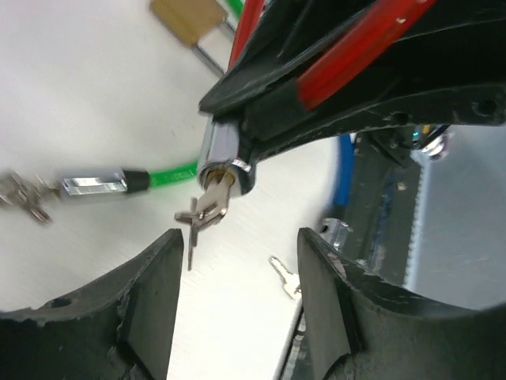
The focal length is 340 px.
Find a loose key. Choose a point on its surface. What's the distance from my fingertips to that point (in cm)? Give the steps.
Where the fingertips would meet: pixel (240, 234), depth ≈ 14.9 cm
Loose key: pixel (285, 277), depth ≈ 29.7 cm
Ahead = object depth - fingertip depth = 29.7 - 14.9 = 14.8 cm
Right of the fingertips ≈ 3.7 cm
Down from the fingertips ≈ 5.6 cm
Distance = sqrt(ahead^2 + right^2 + down^2) = sqrt(14.8^2 + 3.7^2 + 5.6^2) = 16.3 cm
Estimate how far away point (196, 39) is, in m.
0.31
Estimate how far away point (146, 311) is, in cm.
9.0
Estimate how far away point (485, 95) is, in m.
0.13
